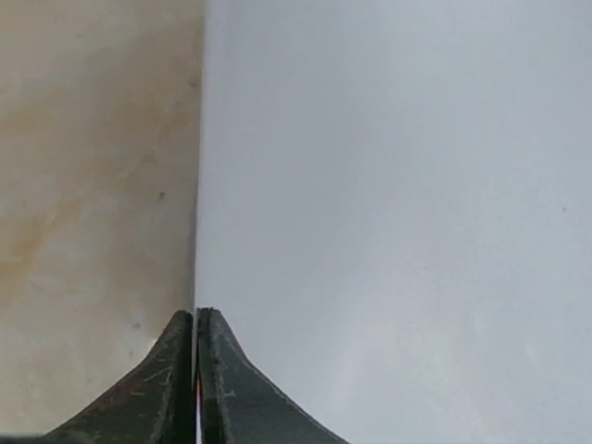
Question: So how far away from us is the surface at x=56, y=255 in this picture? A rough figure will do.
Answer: 24 cm

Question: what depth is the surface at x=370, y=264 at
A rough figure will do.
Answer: 25 cm

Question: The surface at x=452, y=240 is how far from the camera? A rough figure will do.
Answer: 25 cm

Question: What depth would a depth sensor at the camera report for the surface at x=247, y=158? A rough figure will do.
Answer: 24 cm

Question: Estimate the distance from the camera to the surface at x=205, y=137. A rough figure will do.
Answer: 24 cm

